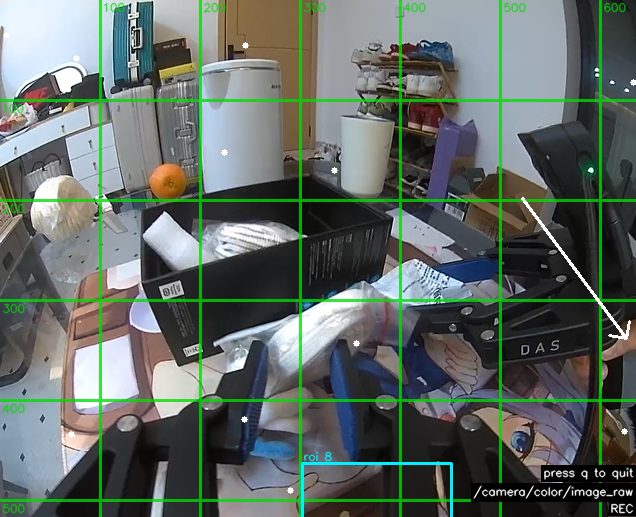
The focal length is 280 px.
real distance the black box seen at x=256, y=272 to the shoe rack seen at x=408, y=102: 70 inches
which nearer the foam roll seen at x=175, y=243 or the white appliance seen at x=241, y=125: The foam roll
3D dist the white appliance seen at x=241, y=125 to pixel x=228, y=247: 11 inches
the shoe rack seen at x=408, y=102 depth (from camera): 60 inches
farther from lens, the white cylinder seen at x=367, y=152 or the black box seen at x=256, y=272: The white cylinder
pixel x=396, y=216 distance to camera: 15 inches
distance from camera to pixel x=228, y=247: 7 inches
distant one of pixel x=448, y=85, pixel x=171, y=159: Pixel x=171, y=159
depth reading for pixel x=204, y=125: 15 inches
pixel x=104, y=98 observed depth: 47 inches
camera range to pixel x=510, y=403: 6 inches
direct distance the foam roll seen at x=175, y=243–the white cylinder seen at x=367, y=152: 13 inches
